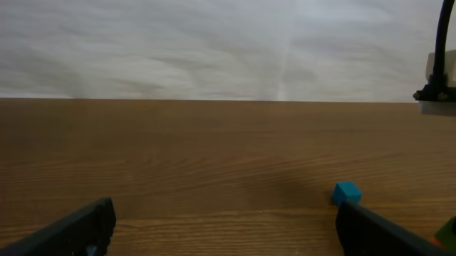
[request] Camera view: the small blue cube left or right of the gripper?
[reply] For the small blue cube, it's right.
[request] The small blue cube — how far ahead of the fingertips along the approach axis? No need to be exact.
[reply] 7 in more.
